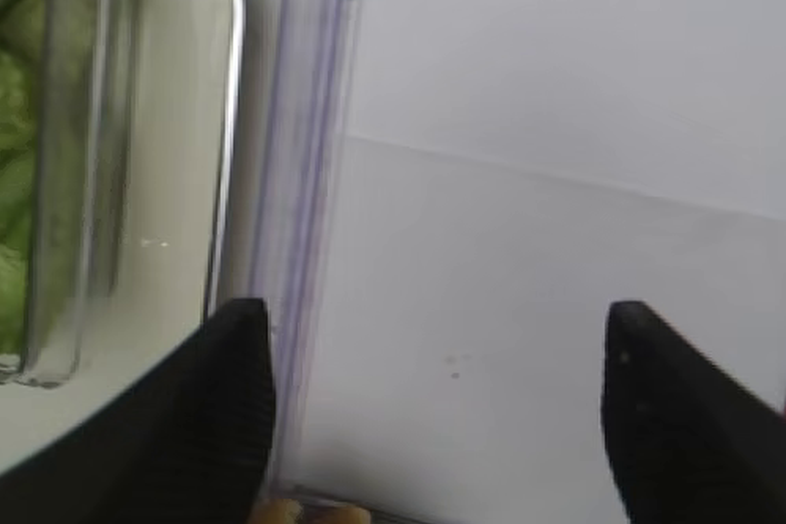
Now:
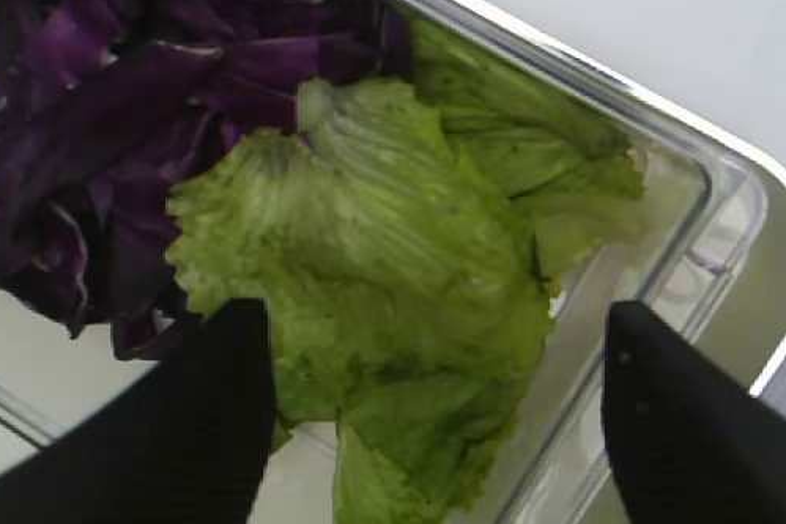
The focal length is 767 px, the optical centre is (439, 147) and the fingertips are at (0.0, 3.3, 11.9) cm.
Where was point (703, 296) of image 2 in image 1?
[104, 19]
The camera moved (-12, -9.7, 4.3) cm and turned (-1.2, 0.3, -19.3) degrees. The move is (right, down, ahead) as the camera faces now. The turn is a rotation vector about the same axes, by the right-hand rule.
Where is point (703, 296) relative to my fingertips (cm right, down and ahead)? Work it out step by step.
Match in image 1: (104, 19)
Lens distortion: small
Without the rotation = (104, 19) rotated by (1.2, -0.3, 19.3) degrees = (162, -103)
Parallax in x = 162 - 703 = -541 px
Pixels from centre = 162 - 439 = -277 px
Depth = (focal length · move right - pixels from centre · move ahead) / parallax = (767 · (-12) - (-277) · 4.3) / (-541) = (-9204 - (-1191.1)) / (-541) = -8012.9 / (-541) = 14.8 cm
Right of the camera = (x - centre x) · depth / focal length = (703 - 439) · 14.8 / 767 = 5.1 cm
Down from the camera = (y - centre y) · depth / focal length = (296 - 147) · 14.8 / 767 = 2.9 cm
Offset = (right, down, depth) - fingertips = (5.1, 2.9, 14.8) - (0.0, 3.3, 11.9) = (5.1, -0.4, 2.9) cm
Would the fingertips close on that exact spot? no
